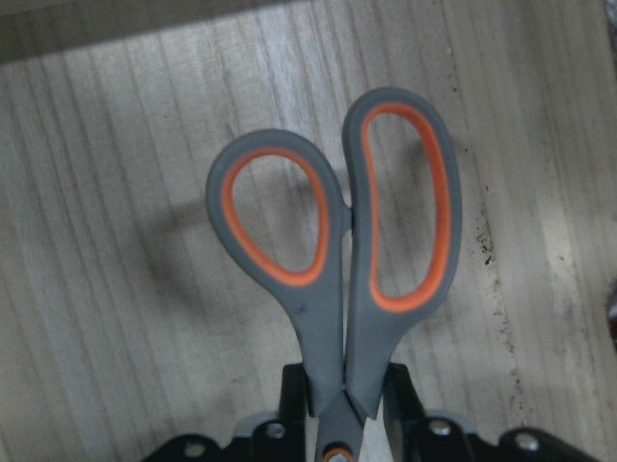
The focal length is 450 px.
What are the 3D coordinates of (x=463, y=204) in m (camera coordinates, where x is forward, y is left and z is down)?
(0.183, -0.062, -0.011)

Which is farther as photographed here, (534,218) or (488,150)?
(488,150)

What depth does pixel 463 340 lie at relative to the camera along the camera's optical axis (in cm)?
18.8

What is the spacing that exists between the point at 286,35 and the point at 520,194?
10.5cm

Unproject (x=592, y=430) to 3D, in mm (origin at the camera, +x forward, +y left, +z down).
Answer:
(155, -98, 70)

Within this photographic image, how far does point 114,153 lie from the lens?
6.76 inches

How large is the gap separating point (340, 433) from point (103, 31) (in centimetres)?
16.6

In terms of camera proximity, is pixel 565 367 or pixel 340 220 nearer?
pixel 340 220

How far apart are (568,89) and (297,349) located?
0.432ft

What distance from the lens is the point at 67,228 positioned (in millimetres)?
173

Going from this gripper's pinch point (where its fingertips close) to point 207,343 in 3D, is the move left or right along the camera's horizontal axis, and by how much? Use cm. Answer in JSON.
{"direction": "left", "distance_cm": 5.3}

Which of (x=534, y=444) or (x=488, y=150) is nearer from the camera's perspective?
(x=534, y=444)

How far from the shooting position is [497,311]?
0.616 ft

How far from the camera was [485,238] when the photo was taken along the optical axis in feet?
0.608

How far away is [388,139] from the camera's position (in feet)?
0.586

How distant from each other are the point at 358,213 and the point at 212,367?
0.093m

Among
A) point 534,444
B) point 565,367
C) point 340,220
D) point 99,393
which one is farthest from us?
point 99,393

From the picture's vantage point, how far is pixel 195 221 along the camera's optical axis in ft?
0.578

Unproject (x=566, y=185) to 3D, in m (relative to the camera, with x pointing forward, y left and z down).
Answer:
(0.140, -0.080, -0.014)

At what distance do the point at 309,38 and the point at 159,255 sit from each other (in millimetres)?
103

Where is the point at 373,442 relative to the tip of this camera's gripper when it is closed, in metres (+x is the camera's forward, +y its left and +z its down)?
(0.028, -0.015, 0.031)

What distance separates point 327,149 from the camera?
177 millimetres

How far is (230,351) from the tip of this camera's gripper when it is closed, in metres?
0.049

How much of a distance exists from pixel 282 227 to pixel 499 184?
0.279 feet

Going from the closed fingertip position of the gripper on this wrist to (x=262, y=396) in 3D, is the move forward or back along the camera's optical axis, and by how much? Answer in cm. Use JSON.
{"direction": "forward", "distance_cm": 2.3}

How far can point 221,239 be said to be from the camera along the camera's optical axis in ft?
0.447

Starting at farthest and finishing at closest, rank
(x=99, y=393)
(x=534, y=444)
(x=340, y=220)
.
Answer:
(x=99, y=393) > (x=340, y=220) > (x=534, y=444)
